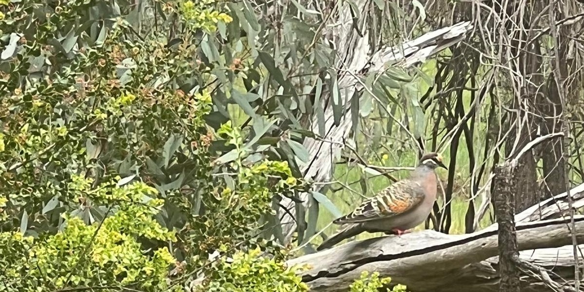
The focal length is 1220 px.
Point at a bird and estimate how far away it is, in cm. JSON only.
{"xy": [394, 204], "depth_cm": 242.5}
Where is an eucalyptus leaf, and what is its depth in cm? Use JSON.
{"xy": [319, 108], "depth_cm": 250.2}
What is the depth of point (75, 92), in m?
1.755
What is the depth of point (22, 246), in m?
1.678
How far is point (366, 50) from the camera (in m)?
2.800
